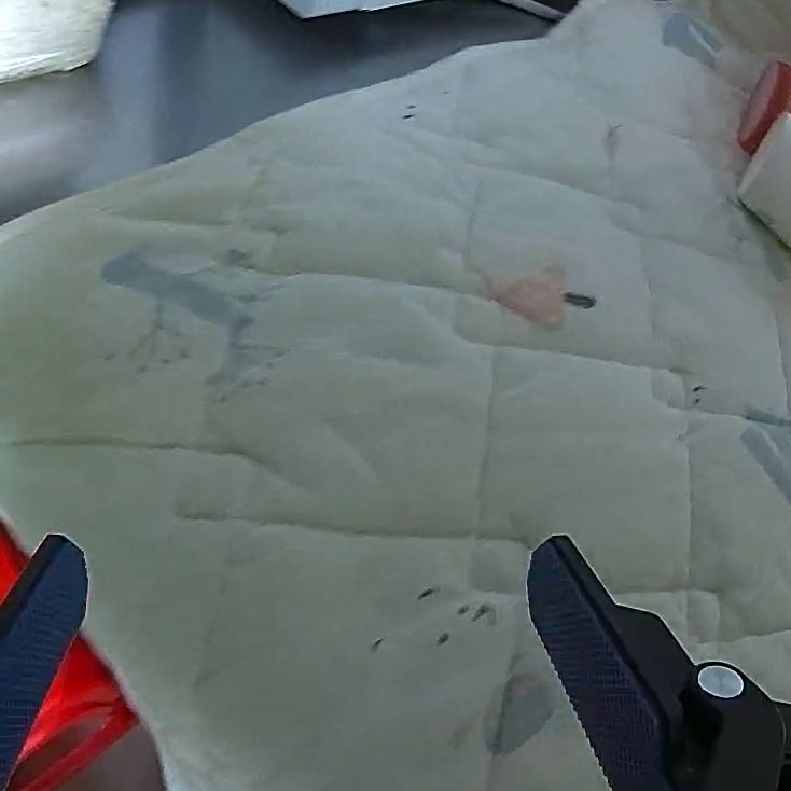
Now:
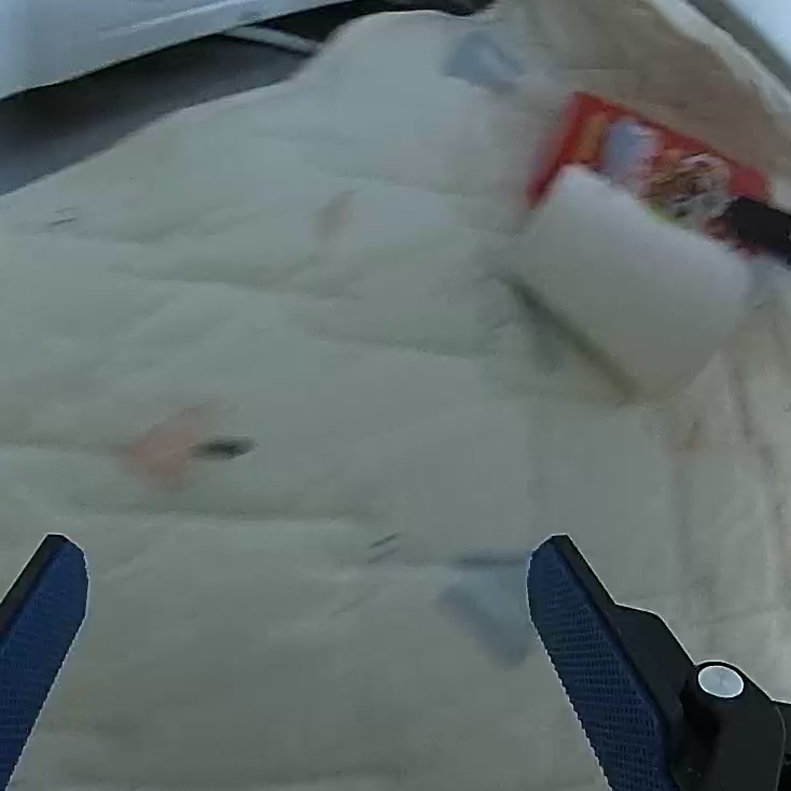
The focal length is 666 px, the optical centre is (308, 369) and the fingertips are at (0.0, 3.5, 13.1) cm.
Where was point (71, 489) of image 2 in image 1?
[466, 322]
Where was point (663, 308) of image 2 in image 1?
out of view
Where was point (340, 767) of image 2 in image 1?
[689, 580]
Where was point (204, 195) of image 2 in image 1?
[517, 112]
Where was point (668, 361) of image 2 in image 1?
out of view
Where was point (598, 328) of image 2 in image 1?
out of view
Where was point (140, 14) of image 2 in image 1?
out of view
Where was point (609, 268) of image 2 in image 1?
out of view
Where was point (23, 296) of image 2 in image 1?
[390, 168]
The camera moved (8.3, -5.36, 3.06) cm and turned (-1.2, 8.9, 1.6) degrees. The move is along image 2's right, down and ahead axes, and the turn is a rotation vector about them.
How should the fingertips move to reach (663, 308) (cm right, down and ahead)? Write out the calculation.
Match in image 1: out of view, so can't triangulate
Depth ≈ 21.2 cm
Right of the camera ≈ 12.6 cm
Down from the camera ≈ -2.2 cm
From the fingertips = (right, down, depth) - fingertips = (12.6, -2.2, 21.2) - (0.0, 3.5, 13.1) = (12.6, -5.7, 8.1) cm
Is that point where the fingertips would close? no
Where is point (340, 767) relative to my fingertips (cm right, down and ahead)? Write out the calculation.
Match in image 1: (689, 580)
Lens distortion: too large to triangulate
Depth ≈ 16.1 cm
Right of the camera ≈ 0.9 cm
Down from the camera ≈ 11.1 cm
From the fingertips = (right, down, depth) - fingertips = (0.9, 11.1, 16.1) - (0.0, 3.5, 13.1) = (0.9, 7.6, 3.0) cm
Is that point where the fingertips would close? no
